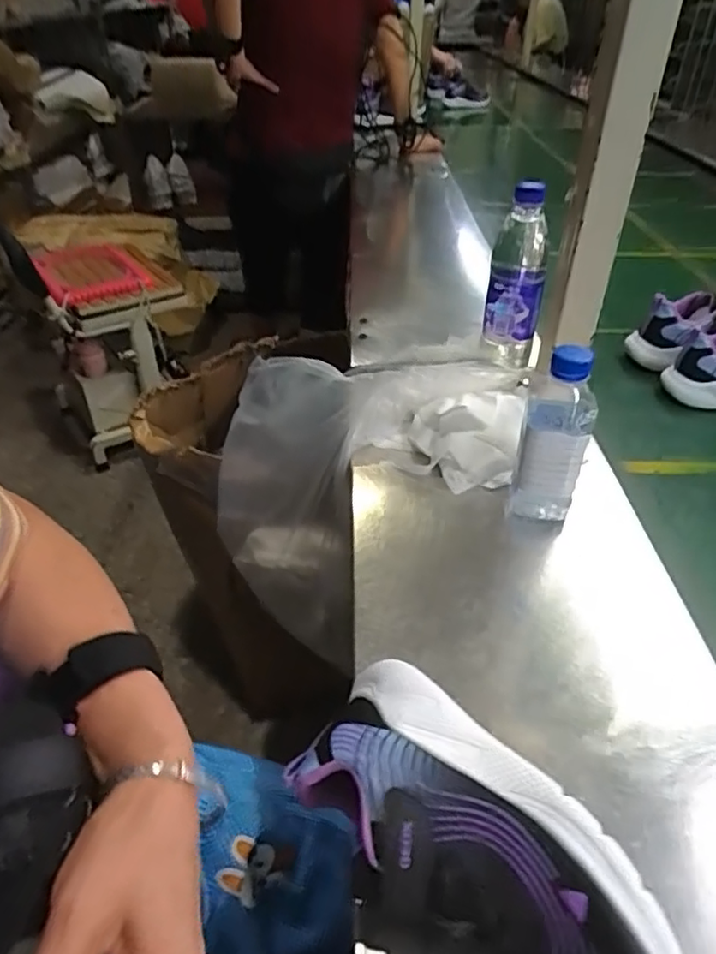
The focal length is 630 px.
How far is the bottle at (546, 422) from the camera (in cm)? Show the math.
Opposite edges: (575, 344), (541, 521)
Actual size ≈ 16.3 cm
Apparent size = √((575 - 541)² + (521 - 344)²) = 180 px
Distance from the camera = focal length · actual size / apparent size = 630 · 16.3 / 180 = 57.0 cm
